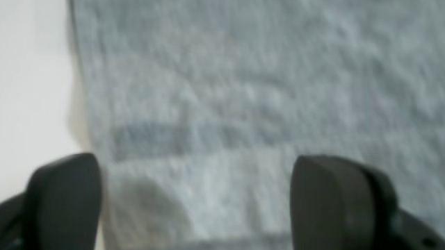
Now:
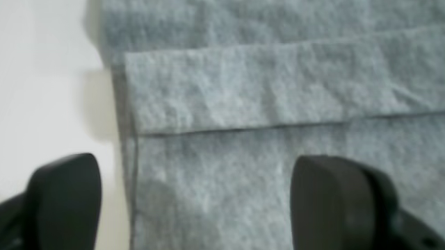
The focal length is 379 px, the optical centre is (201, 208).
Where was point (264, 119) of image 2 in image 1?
[248, 229]
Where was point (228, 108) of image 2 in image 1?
[211, 219]
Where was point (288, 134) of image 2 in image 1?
[272, 243]
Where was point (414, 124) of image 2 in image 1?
hidden
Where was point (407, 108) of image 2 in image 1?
hidden
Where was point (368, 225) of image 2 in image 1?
on the gripper
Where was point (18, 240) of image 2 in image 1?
on the gripper
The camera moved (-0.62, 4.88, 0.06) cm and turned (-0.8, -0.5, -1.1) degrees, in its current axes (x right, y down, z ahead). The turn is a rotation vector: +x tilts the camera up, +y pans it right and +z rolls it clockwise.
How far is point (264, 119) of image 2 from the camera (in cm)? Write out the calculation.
In image 1: (248, 229)
Lens distortion: small
Without the rotation = (248, 229) rotated by (0.8, 0.5, 1.1) degrees = (251, 225)
Disparity in y = 225 − 119 = 106 px
Pixels from centre = 225 − 208 = 17 px
Depth = (focal length × move down − pixels from centre × move ahead) ÷ disparity = (379 × 4.88 − 17 × 0.06) ÷ 106 = (1849.52 − 1.02) ÷ 106 = 1848.5 ÷ 106 = 17.4 cm
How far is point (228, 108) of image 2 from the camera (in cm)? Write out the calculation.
In image 1: (211, 219)
Lens distortion: small
Without the rotation = (211, 219) rotated by (0.8, 0.5, 1.1) degrees = (214, 214)
Disparity in y = 214 − 108 = 106 px
Pixels from centre = 214 − 208 = 6 px
Depth = (focal length × move down − pixels from centre × move ahead) ÷ disparity = (379 × 4.88 − 6 × 0.06) ÷ 106 = (1849.52 − 0.36) ÷ 106 = 1849.16 ÷ 106 = 17.4 cm
